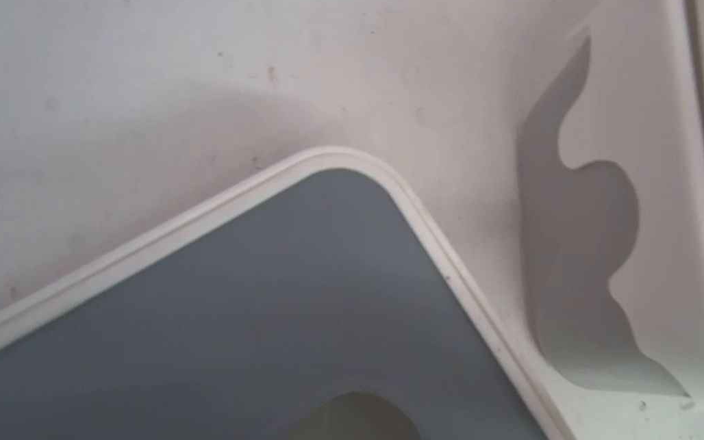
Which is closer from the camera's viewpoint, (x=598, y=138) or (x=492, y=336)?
(x=492, y=336)

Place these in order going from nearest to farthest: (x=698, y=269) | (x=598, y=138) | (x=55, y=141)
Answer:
(x=698, y=269)
(x=598, y=138)
(x=55, y=141)

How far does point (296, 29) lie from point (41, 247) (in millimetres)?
115

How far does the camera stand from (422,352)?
110 mm

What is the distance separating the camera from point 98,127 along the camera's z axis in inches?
6.83

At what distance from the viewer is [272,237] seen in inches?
4.58

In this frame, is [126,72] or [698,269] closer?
[698,269]

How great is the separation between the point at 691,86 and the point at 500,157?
3.63 inches

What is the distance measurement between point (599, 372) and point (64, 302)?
14.8 centimetres

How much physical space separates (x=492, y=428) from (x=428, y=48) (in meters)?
0.152

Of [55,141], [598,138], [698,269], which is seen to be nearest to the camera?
[698,269]

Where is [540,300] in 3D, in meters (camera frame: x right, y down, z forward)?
(0.073, 0.029, 0.165)

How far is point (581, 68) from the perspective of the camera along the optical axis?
146 mm

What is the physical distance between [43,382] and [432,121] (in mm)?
150

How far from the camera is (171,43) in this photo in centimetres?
18.6

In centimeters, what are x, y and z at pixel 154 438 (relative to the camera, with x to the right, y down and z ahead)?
(-4.1, 4.4, 10.1)

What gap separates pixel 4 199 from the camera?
0.164 m

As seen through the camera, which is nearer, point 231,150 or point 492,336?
point 492,336

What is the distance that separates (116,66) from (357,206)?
114 mm

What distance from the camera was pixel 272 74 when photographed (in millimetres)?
188

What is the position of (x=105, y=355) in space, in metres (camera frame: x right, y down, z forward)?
(-0.052, 0.028, 0.106)

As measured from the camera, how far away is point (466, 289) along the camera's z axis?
0.115 metres

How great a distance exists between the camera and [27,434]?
0.101 meters
